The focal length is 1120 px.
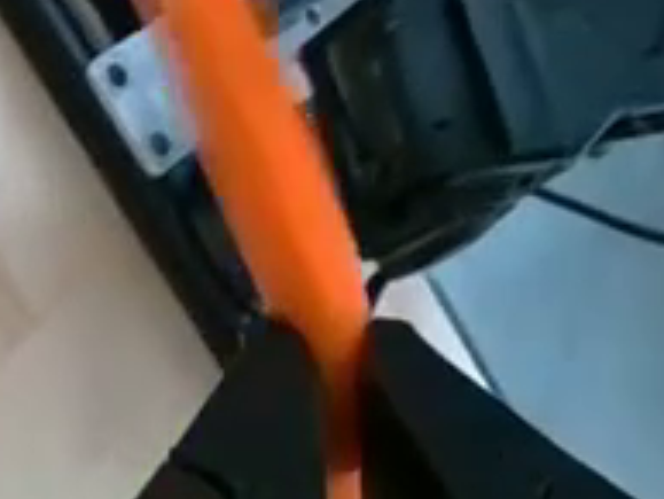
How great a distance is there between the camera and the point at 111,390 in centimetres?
39.2

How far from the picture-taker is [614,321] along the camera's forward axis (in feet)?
10.83

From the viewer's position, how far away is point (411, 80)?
15.10 inches

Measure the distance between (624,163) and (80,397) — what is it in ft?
11.87

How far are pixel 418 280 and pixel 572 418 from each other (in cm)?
233.0

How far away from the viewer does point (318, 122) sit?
0.43 meters

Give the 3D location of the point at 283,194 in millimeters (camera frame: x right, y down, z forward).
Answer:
(-5, -5, 101)

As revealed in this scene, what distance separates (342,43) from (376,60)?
0.03 m

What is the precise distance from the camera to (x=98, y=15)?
17.12 inches

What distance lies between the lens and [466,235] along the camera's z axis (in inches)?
16.06

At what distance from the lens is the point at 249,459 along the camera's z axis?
0.251 ft

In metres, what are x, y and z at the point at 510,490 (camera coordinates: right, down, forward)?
(0.011, 0.015, 0.073)

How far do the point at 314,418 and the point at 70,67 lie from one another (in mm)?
347

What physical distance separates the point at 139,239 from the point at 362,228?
8.7 cm

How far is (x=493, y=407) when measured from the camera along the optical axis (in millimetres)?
87

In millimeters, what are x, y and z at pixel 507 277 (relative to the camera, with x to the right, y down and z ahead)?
(426, 64, 2818)

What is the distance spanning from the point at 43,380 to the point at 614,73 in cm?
22.3

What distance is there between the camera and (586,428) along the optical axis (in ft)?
9.44
